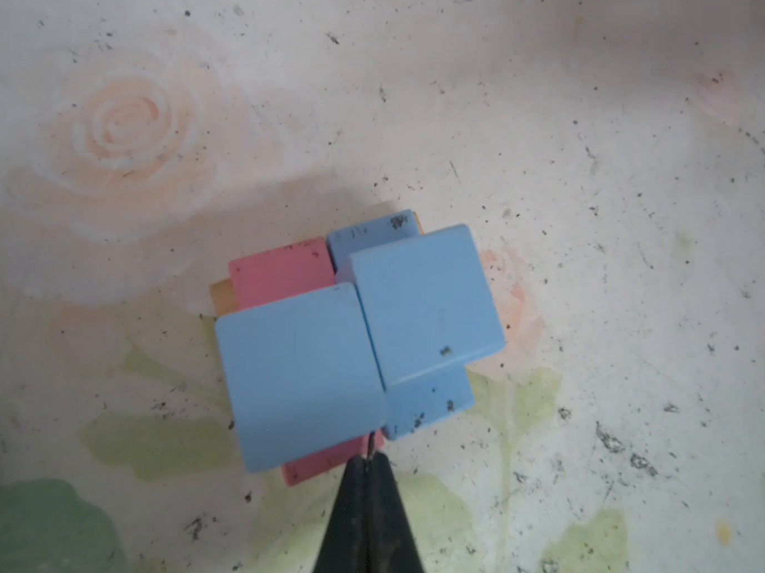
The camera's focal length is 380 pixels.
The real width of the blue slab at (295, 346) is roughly 2.9 cm.
